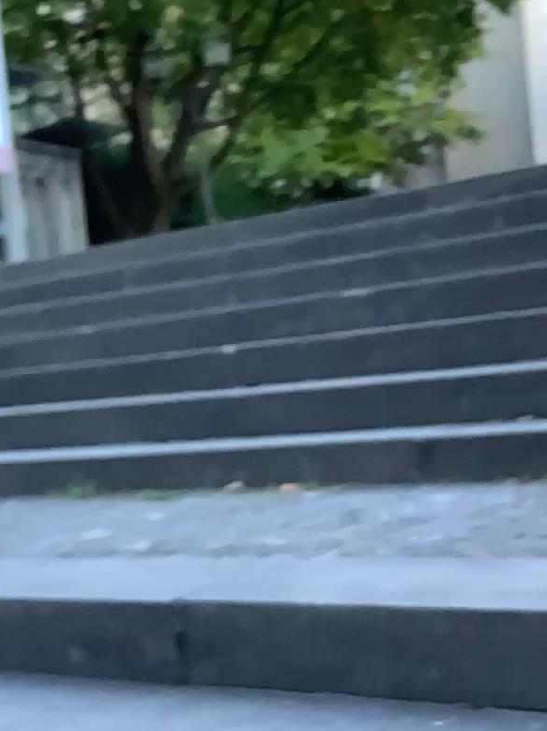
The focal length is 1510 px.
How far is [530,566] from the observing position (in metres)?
2.41

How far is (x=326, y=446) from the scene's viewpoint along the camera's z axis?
4.56m

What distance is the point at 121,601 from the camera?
2.66m

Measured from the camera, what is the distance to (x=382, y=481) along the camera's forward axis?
13.5 feet

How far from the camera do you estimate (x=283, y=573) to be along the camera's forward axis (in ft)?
8.63

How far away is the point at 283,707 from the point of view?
2289 mm

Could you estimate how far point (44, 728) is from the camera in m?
2.39
